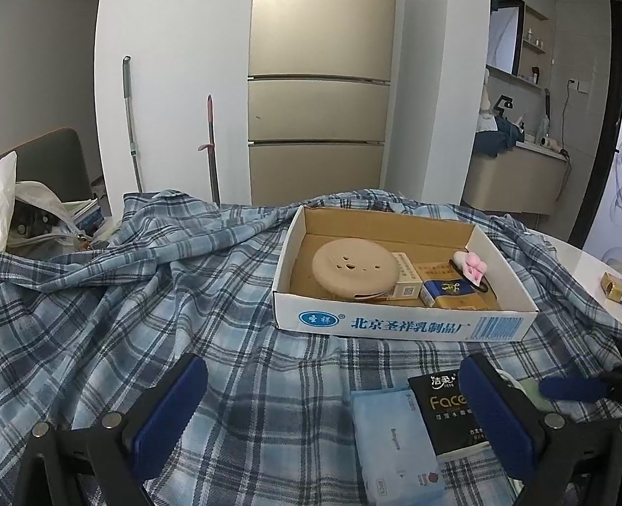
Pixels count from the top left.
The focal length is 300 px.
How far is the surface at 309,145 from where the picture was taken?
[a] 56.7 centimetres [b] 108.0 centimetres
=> b
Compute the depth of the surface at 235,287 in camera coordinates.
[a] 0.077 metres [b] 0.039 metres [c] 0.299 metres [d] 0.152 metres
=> c
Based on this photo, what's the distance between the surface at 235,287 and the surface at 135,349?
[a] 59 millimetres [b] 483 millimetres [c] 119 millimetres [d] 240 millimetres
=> c
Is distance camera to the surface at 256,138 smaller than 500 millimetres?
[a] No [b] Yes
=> a
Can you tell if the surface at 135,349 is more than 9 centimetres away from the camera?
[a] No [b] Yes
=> b
